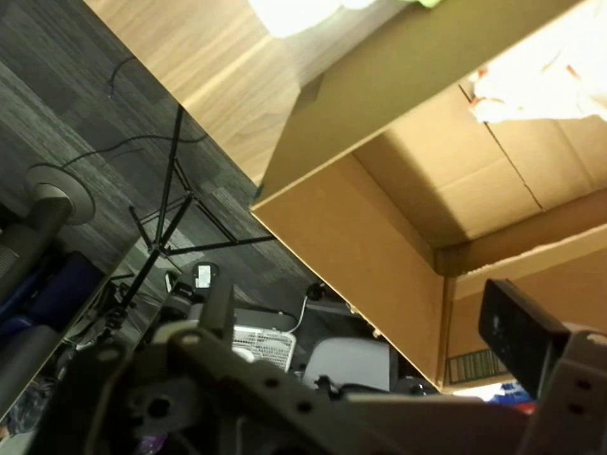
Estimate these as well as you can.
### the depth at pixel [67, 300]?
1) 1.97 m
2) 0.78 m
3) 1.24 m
1

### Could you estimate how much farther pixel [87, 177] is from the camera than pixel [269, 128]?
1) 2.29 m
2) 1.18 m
2

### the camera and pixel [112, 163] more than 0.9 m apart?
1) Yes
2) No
1

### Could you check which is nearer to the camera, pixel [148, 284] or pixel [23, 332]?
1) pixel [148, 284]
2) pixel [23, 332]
2

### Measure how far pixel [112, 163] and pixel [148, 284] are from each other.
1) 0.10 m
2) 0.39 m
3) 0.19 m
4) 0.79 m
4

